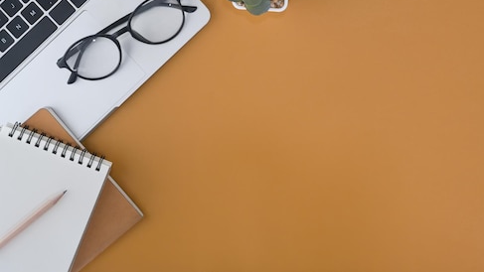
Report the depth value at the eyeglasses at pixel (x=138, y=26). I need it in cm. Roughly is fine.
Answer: 87 cm
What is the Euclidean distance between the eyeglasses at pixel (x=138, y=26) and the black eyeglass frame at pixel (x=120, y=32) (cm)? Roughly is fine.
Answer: 2 cm
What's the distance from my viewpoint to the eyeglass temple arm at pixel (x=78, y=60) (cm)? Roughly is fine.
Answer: 86 cm
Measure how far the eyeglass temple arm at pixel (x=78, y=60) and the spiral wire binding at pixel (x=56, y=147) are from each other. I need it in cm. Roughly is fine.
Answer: 9 cm
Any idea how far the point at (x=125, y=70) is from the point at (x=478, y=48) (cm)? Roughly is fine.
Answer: 35 cm
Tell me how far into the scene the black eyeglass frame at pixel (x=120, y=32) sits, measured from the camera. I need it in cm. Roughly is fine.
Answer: 86 cm
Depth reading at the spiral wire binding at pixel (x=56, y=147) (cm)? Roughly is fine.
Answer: 85 cm
